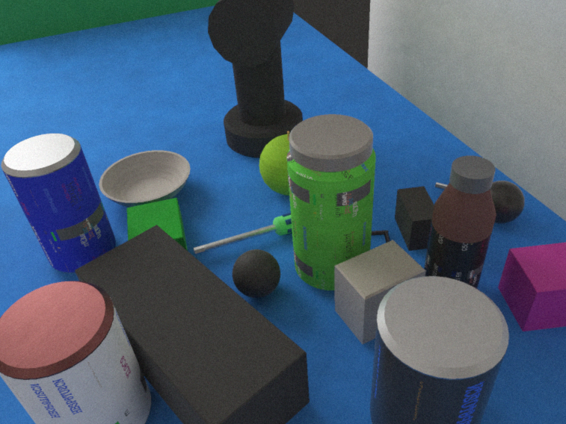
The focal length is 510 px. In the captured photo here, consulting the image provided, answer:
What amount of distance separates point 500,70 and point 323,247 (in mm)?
660

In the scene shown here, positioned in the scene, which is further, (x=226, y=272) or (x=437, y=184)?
(x=437, y=184)

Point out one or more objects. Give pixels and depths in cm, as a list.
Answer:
- block [545, 287]: 38.7 cm
- ball [256, 273]: 43.4 cm
- can [71, 363]: 29.3 cm

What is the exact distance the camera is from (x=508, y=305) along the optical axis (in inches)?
17.17

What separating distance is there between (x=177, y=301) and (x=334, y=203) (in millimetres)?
139

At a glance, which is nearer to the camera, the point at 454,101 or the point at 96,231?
the point at 96,231

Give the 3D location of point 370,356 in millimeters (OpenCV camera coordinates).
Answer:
(69, 115, 407)

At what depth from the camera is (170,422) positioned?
14.76 inches

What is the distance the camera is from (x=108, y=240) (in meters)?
0.507

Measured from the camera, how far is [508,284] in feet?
1.415

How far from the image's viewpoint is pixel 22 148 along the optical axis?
45.3cm

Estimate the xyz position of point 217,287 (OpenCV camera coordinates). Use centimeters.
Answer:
(-5.0, 5.7, 39.0)

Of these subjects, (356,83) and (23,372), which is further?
(356,83)

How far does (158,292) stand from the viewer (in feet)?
1.277

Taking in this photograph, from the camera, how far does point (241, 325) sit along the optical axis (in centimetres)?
36.0

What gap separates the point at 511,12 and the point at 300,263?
0.652 meters

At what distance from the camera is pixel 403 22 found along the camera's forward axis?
3.769 feet

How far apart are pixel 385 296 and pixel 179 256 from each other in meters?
0.181
